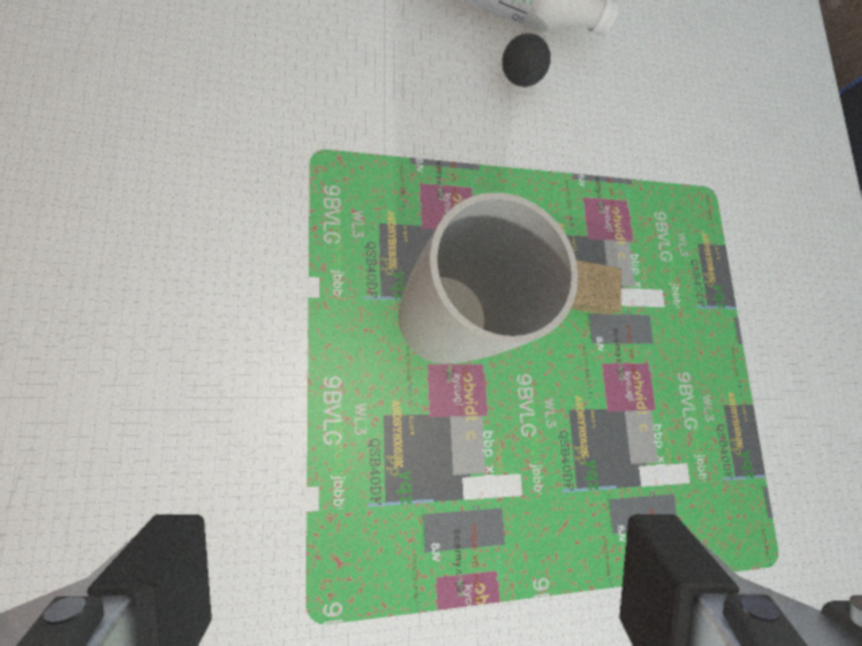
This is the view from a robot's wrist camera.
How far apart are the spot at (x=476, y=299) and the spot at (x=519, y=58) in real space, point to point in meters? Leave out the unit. 0.210
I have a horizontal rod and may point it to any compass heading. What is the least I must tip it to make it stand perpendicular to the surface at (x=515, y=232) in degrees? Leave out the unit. 1
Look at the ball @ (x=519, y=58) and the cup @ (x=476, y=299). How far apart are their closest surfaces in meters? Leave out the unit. 0.183
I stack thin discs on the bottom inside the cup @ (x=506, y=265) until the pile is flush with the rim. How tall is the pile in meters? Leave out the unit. 0.124
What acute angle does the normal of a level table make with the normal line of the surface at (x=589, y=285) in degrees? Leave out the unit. 0
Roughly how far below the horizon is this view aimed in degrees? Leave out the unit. 70
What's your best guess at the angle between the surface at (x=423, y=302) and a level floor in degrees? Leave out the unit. 88
